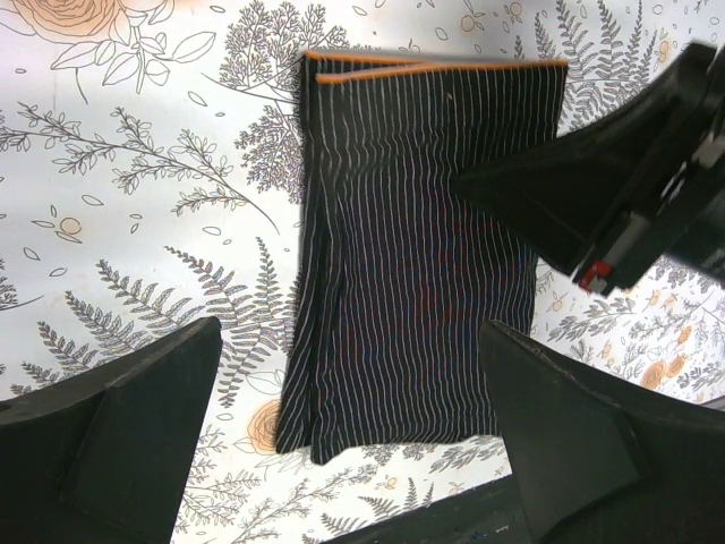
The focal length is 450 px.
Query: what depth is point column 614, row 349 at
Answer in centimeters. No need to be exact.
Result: 41 cm
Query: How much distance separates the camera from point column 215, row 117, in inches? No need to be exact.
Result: 8 in
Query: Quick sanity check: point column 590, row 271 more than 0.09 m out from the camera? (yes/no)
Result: Yes
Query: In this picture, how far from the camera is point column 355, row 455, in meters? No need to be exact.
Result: 0.31 m
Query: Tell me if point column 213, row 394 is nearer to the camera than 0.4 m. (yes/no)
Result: Yes
